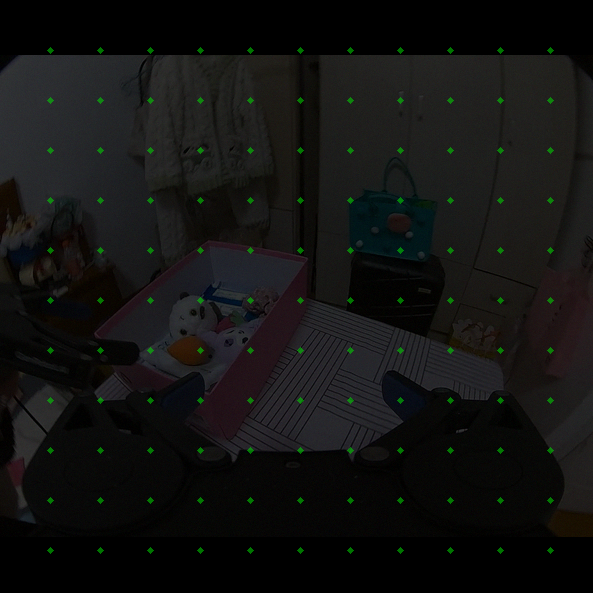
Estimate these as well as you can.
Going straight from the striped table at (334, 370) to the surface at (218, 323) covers 19.2 centimeters.
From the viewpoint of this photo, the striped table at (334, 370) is 40.4 centimeters away.
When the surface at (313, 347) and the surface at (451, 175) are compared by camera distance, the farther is the surface at (451, 175).
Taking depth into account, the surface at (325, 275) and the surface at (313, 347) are 91.0 centimeters apart.
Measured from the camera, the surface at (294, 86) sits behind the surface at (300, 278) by 49.6 centimeters.
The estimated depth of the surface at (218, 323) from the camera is 42.7 centimeters.
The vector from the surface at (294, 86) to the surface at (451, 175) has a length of 77.3 centimeters.
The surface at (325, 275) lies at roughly 131.0 centimeters from the camera.
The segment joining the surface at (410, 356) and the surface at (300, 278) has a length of 22.1 centimeters.
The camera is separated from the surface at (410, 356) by 42.1 centimeters.
